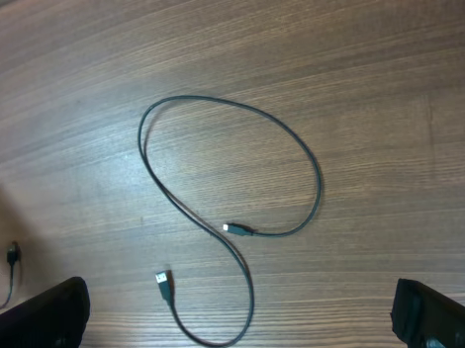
(1) so is the small plug located at (234, 228) left of the tool tip or what
Return a boolean.
Solution: true
(2) Tell me the along-axis distance from the gripper's tips to the small plug located at (234, 228). Reply in plain English.
Solution: The axial distance from the jaws to the small plug located at (234, 228) is 10.9 inches.
